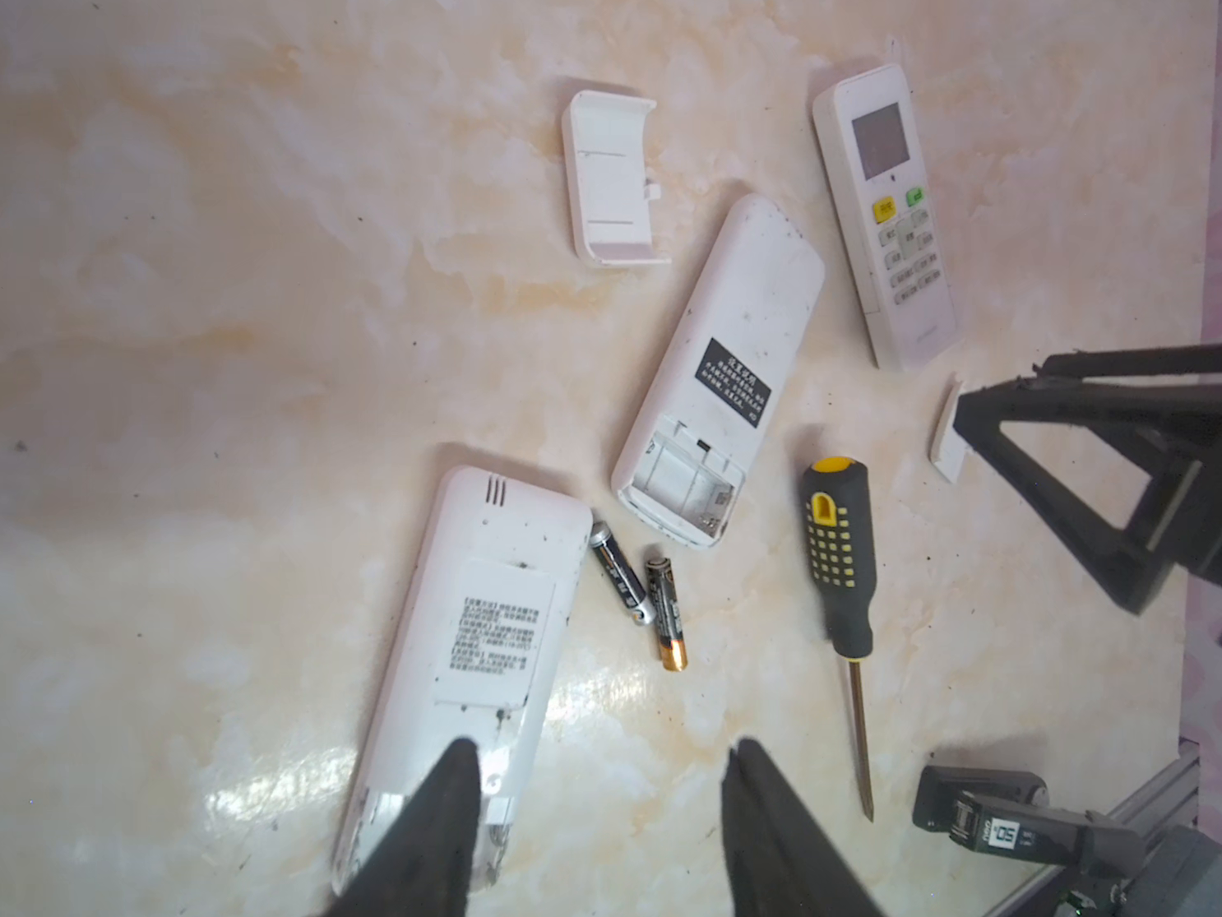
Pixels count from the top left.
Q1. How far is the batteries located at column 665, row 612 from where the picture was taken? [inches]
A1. Maybe 8.6 inches.

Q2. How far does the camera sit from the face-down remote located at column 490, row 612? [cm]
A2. The depth is 17.7 centimetres.

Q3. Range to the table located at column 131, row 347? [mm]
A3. Looks like 143 millimetres.

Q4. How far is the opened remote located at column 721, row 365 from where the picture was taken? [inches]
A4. Approximately 8.4 inches.

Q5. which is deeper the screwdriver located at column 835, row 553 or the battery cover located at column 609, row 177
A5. The screwdriver is further away.

